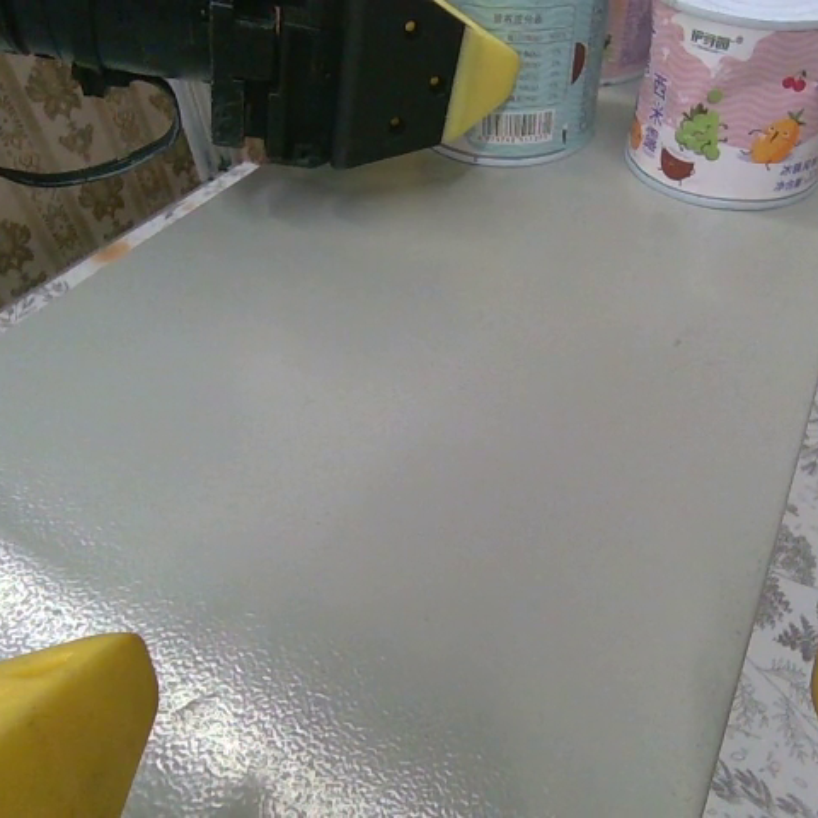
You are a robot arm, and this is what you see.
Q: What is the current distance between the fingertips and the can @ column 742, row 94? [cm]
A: About 19.5 cm
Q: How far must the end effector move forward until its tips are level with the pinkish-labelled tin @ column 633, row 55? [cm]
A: About 27.5 cm
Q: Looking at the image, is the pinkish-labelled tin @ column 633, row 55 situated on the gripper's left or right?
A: Right
